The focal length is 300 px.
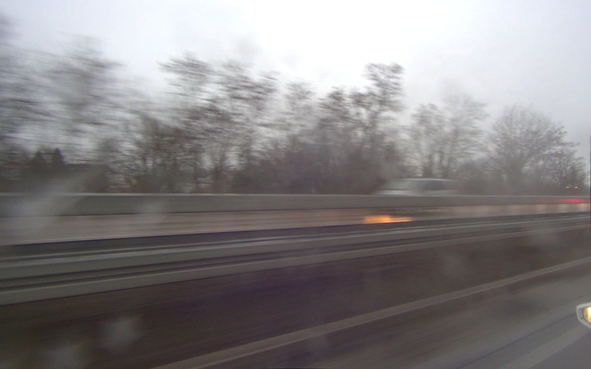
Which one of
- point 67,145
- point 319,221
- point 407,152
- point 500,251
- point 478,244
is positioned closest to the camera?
point 319,221

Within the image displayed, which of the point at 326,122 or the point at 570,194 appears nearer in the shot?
the point at 570,194

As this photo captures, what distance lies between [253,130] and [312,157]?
5.29 meters

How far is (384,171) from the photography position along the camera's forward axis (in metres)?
28.0

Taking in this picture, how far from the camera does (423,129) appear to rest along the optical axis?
3053 centimetres

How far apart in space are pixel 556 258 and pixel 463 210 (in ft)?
7.13

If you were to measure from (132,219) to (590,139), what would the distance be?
13726 mm

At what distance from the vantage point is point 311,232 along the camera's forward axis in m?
4.37

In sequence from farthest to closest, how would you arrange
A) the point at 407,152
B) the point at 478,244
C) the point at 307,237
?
the point at 407,152 → the point at 478,244 → the point at 307,237

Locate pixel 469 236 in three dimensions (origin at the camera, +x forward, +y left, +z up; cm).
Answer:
(543, -308, -85)

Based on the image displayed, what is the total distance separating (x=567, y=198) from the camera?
8.06m

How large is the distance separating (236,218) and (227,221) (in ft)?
0.43

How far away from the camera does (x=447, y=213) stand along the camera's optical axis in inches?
251

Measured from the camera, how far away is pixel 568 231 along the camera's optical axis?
8.66 meters

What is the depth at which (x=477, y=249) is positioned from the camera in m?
6.64

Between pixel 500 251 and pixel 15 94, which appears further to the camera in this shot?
pixel 15 94

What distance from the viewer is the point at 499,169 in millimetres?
37505

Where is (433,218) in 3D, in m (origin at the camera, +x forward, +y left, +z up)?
(6.27, -2.82, -0.62)

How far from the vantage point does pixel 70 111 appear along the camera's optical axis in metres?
15.3

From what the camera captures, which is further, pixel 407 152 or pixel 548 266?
pixel 407 152

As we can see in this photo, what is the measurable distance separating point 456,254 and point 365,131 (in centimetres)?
2426

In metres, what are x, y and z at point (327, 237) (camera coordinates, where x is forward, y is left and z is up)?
(3.91, -0.39, -0.63)

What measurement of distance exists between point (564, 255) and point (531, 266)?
5.14 ft
